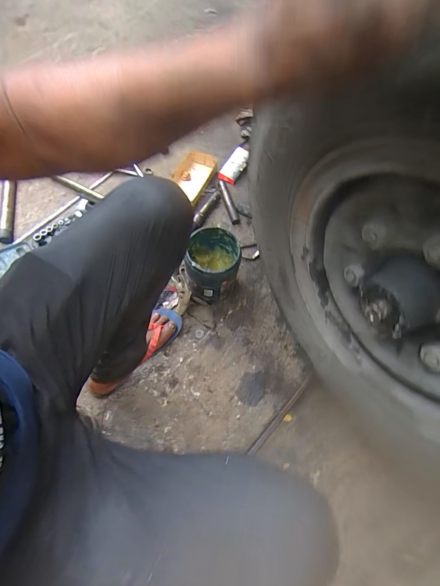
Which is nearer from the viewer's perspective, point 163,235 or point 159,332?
point 163,235

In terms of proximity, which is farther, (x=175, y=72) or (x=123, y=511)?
(x=123, y=511)

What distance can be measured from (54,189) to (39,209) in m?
0.07

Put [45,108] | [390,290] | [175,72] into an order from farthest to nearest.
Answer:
[390,290]
[45,108]
[175,72]

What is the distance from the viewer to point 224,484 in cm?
33.1

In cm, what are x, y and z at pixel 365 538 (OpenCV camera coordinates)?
(30.5, 51.7, 64.2)

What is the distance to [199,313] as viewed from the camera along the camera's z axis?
80.1 cm

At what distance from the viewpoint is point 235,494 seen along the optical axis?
1.056 feet

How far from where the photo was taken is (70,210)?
0.87 metres

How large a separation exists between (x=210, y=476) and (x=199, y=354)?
1.429ft

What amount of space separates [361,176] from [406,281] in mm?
151

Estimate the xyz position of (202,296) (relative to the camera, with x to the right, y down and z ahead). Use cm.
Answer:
(-4.5, 0.8, 79.3)

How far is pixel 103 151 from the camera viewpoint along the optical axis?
0.793ft

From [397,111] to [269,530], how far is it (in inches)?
16.14

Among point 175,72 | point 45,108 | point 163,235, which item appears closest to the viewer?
point 175,72

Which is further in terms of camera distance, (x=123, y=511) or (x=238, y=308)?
(x=238, y=308)

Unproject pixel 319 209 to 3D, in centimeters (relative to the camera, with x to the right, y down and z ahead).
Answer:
(15.2, -12.7, 46.5)

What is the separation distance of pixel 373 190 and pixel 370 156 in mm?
54

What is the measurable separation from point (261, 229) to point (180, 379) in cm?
41.0

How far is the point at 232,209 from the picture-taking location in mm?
927

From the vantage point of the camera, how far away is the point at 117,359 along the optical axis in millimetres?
616

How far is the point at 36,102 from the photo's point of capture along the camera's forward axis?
9.28 inches

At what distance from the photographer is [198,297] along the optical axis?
795 millimetres
